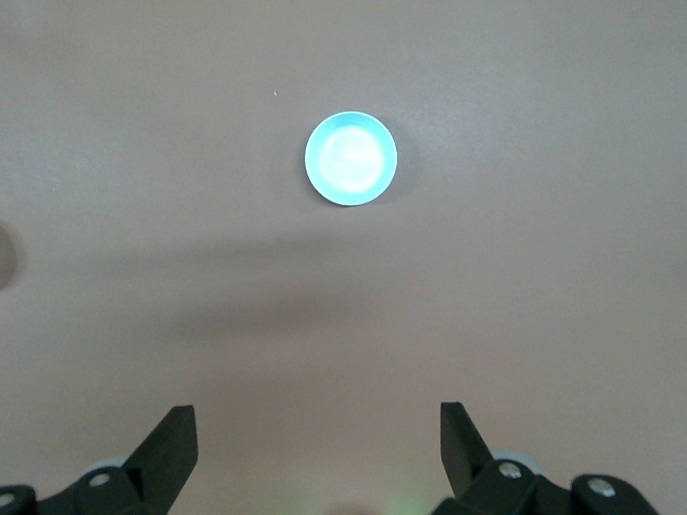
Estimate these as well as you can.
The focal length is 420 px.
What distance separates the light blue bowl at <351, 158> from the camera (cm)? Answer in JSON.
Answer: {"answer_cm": 57.6}
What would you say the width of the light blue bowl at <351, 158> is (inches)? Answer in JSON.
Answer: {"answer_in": 4.8}
